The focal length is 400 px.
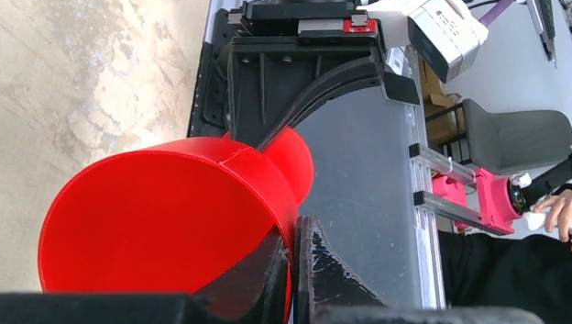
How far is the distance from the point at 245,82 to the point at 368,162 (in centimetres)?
51.5

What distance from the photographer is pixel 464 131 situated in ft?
7.30

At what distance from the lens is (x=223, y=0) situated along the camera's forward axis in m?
0.64

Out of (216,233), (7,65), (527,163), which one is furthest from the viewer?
(527,163)

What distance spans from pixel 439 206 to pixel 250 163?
79.0 cm

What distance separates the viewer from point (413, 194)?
32.46 inches

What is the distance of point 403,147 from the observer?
861 millimetres

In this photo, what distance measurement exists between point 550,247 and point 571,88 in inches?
67.01

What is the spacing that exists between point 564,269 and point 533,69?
1.90 meters

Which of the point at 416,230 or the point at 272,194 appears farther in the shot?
the point at 416,230

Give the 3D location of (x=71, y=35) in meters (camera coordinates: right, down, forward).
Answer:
(-0.244, -0.145, 0.470)

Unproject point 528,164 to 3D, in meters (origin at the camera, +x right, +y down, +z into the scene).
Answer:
(1.392, 0.017, 2.137)

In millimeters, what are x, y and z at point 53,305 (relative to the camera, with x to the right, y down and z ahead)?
(-20, 12, 36)

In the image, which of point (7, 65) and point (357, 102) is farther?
point (357, 102)

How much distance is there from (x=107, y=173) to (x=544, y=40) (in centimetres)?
72.0

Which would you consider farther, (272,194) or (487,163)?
(487,163)

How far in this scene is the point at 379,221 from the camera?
2.387ft

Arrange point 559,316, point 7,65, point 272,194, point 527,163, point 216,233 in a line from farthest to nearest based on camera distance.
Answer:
1. point 527,163
2. point 559,316
3. point 7,65
4. point 216,233
5. point 272,194

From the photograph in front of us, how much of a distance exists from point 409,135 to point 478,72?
2120mm

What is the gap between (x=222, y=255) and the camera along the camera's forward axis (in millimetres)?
162

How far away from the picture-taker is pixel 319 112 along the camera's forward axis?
70.3 cm

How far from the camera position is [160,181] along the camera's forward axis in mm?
145

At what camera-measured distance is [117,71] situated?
49.4 cm
